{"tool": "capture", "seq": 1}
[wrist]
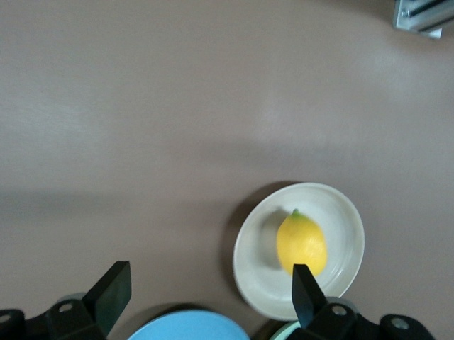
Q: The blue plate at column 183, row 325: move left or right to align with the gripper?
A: right
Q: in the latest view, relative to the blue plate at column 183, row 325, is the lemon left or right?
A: right
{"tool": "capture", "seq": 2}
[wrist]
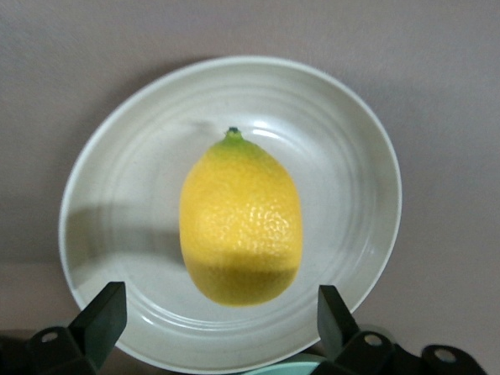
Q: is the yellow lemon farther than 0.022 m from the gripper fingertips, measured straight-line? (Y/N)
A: Y
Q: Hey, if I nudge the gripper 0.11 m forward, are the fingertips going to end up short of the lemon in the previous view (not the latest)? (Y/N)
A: Y
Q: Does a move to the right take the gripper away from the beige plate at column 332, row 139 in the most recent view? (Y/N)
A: N
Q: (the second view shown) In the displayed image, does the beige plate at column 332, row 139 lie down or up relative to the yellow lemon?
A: up
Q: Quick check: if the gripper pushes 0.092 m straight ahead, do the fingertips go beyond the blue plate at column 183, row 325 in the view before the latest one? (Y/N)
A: N
